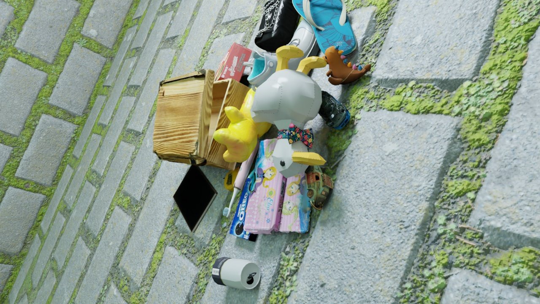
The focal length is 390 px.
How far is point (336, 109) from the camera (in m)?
0.838
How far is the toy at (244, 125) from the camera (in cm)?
96.5
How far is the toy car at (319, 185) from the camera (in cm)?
80.8
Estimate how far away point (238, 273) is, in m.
0.853
